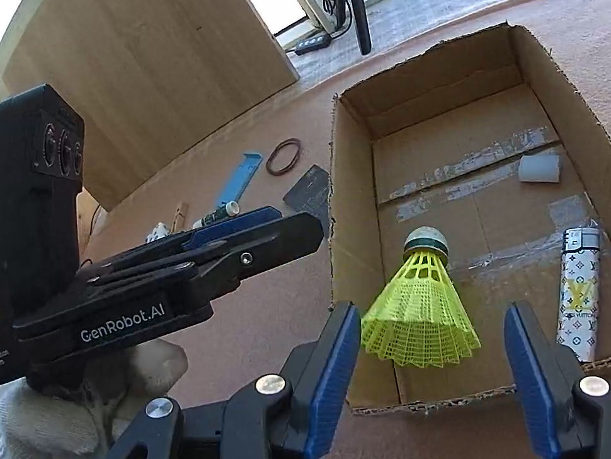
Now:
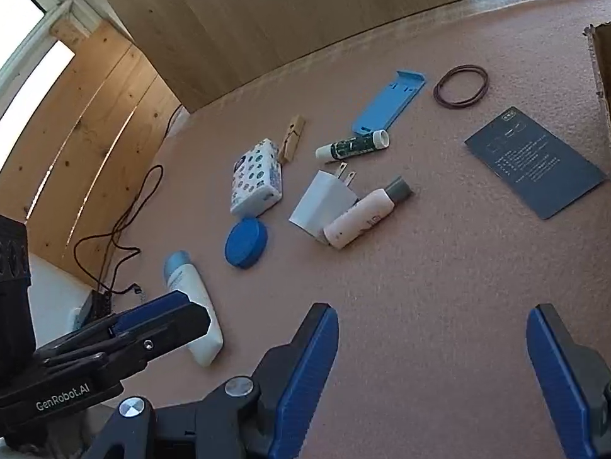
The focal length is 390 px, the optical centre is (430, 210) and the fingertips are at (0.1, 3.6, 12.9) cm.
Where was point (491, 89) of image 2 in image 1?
[302, 155]
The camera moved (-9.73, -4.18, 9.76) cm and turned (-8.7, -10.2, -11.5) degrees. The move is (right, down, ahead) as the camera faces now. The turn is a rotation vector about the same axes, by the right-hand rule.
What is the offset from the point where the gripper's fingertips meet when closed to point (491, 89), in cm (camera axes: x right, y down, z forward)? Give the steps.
In image 1: (302, 155)
Lens distortion: too large to triangulate
Depth: about 31.4 cm
Right of the camera: about 5.1 cm
Down from the camera: about -10.2 cm
From the fingertips = (right, down, depth) - fingertips = (5.1, -10.2, 31.4) - (0.1, 3.6, 12.9) = (5.0, -13.8, 18.5) cm
Between the fingers? no
